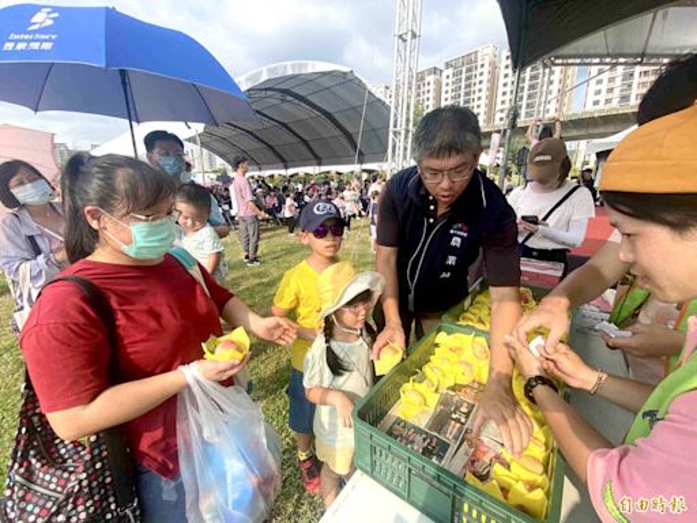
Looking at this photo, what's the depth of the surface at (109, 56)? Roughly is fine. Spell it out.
one hundred fifty-four centimetres
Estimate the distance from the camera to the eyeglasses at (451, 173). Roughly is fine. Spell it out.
one hundred nineteen centimetres
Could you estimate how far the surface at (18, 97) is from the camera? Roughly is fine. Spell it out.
two hundred twenty-nine centimetres
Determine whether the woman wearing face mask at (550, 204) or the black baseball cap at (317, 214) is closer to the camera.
the black baseball cap
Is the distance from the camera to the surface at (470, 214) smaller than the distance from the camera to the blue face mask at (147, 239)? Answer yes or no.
no
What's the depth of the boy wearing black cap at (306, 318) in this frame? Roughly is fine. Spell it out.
one hundred forty-nine centimetres
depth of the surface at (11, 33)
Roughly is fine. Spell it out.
one hundred fifty-five centimetres
